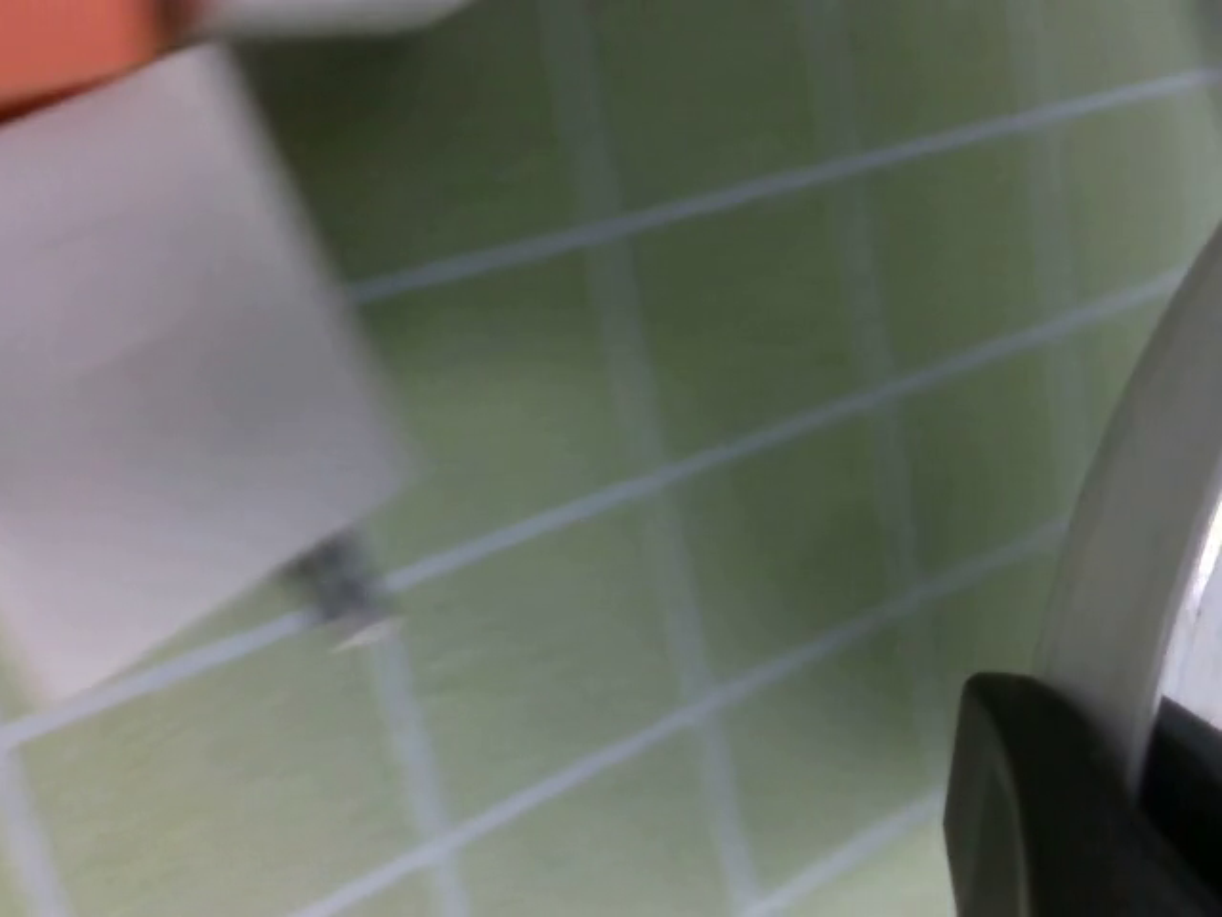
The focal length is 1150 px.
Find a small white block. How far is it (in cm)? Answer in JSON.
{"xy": [174, 365], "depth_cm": 12.5}
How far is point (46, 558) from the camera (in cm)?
12.1
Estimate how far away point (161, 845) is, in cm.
15.5
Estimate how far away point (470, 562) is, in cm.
17.5
